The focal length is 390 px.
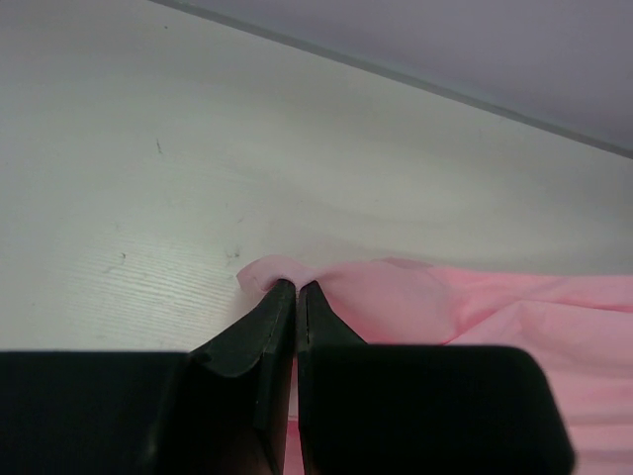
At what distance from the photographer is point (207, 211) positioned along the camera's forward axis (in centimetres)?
36.3

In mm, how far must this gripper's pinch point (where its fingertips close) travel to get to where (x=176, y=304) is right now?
208

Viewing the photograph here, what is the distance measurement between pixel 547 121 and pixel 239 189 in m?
0.49

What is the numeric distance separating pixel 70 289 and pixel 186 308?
0.09 metres

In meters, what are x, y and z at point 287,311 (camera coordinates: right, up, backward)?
(-0.007, -0.019, -0.107)

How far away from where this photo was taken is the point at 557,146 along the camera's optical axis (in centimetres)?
54.1

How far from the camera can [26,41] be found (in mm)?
379

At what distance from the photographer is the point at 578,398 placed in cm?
33.5

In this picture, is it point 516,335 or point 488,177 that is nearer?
point 516,335

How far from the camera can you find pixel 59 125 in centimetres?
35.6

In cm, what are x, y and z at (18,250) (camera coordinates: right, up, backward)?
(-23.6, -0.6, -30.6)

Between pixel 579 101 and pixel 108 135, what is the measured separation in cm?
61.0

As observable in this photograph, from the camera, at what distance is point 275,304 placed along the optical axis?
11.1 cm

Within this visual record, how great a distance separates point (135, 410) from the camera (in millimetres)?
31

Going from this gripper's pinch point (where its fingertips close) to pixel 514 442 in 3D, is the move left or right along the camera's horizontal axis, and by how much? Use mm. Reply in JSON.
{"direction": "right", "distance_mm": 21}

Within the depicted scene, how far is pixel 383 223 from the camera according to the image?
412mm

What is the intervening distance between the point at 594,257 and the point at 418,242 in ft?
0.82

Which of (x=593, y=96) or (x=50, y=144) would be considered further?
(x=593, y=96)

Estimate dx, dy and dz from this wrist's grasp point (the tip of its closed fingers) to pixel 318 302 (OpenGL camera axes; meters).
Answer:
(0.007, 0.000, 0.035)

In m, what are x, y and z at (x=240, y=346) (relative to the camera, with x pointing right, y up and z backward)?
(-0.015, -0.022, -0.082)

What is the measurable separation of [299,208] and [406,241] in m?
0.12

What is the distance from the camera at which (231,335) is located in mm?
89

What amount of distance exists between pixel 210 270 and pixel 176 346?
7.0 centimetres

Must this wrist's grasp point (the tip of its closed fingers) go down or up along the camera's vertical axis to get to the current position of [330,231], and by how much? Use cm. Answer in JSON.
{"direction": "up", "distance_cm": 3.0}

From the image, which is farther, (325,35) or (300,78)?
(325,35)

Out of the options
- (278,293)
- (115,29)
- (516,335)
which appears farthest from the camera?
(115,29)

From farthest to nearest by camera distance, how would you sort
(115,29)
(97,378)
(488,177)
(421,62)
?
(421,62) → (488,177) → (115,29) → (97,378)
